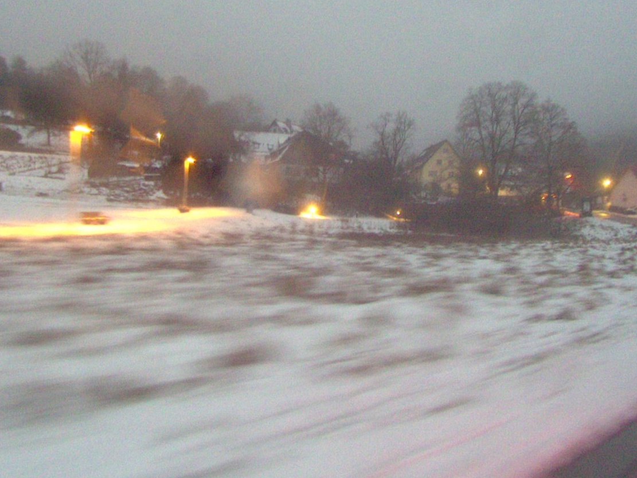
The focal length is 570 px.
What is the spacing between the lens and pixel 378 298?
9.26 m

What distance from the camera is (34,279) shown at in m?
9.85

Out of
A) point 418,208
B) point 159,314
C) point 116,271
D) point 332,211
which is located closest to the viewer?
point 159,314

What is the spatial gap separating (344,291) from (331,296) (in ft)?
0.72

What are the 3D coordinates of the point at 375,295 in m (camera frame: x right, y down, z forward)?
(0.90, 0.88, 9.27)

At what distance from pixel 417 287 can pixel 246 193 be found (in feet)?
200

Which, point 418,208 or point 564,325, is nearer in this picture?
point 564,325

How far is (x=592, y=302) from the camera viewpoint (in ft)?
34.4

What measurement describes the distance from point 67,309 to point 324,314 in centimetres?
345

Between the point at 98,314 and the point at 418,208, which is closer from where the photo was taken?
the point at 98,314

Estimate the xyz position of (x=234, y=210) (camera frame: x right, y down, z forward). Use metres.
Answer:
(-8.43, -2.69, 56.54)

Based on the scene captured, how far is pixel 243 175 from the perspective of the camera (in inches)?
2734

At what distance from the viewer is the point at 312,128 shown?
72.7 m

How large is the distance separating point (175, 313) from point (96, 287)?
2.38 meters

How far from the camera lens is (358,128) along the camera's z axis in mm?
74771

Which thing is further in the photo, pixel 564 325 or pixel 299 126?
pixel 299 126

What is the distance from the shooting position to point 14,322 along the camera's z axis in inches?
245

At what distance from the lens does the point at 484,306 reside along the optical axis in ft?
30.3

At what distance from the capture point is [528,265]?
16664 mm

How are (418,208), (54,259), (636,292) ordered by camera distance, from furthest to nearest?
(418,208)
(54,259)
(636,292)

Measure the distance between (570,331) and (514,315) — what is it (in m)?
0.81

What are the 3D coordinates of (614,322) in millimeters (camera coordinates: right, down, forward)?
(4573, 1236, 9241)

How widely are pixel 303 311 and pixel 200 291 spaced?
2143mm
